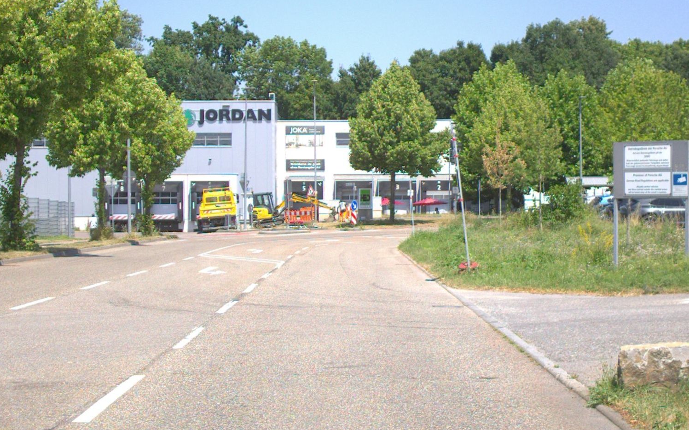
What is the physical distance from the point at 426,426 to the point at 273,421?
1.08 meters

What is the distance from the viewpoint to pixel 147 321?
20.7 meters

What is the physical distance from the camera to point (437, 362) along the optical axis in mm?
15839

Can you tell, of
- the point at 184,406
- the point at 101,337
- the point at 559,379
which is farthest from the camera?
the point at 101,337

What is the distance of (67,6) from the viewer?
144 feet

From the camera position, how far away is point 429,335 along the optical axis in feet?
63.6

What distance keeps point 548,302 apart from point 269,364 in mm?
11143

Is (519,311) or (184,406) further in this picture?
(519,311)

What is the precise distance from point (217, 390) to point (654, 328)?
317 inches

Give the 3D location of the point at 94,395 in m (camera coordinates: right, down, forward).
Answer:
(-1.98, 1.42, 12.45)

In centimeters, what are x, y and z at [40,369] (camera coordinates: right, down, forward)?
(-281, 142, 1452)

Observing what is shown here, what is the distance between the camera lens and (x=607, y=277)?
28180mm

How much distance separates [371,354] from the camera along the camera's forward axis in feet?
54.4

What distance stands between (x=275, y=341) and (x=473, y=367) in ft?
10.7

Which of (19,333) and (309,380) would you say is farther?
(19,333)

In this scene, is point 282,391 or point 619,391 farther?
point 282,391

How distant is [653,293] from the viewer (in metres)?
26.2

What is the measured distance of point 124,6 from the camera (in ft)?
149

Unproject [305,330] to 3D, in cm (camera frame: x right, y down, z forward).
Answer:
(-48, 144, 1963)

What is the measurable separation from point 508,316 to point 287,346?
6.39 metres

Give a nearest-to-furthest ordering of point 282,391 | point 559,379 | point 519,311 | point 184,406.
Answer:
point 184,406, point 282,391, point 559,379, point 519,311

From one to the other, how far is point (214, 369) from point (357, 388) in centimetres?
205

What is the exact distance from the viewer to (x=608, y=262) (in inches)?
1202
